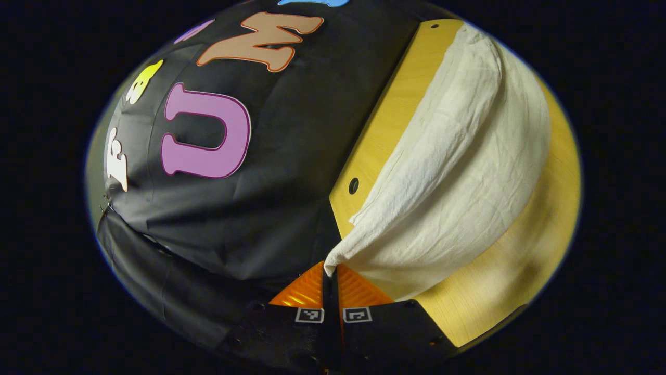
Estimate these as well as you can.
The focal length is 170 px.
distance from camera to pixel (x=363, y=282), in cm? Roughly 9.3 centimetres
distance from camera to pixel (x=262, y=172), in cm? Roughly 45.3 centimetres
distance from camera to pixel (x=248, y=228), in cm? Roughly 51.4 centimetres
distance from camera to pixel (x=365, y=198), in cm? Roughly 44.3 centimetres
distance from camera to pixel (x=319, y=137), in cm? Roughly 46.5 centimetres
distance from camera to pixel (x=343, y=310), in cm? Roughly 6.0 centimetres
